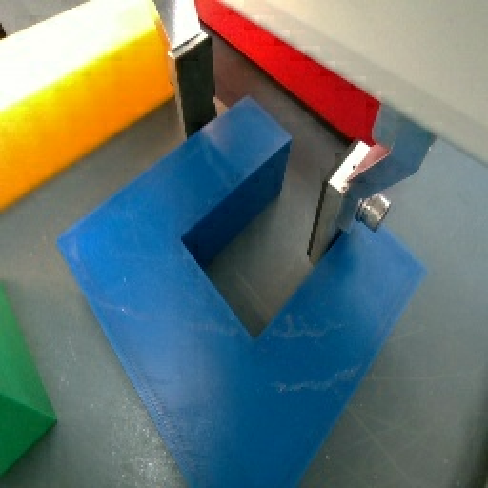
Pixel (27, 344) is 0cm above the table.
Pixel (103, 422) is 0cm above the table.
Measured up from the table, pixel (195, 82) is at 3cm.
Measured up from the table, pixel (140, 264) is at 3cm.
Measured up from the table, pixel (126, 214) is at 3cm.
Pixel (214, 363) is 3cm above the table.
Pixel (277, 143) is 3cm above the table.
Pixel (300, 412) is 3cm above the table.
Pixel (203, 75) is 4cm above the table.
